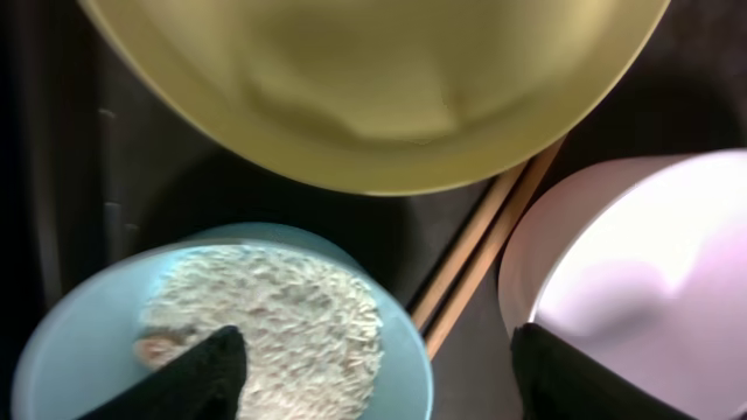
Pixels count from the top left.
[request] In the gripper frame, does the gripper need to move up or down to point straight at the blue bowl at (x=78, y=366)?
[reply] down
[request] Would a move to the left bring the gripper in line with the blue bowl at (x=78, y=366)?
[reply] yes
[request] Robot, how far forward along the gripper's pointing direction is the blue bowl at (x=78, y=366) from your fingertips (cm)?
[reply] 1.0 centimetres
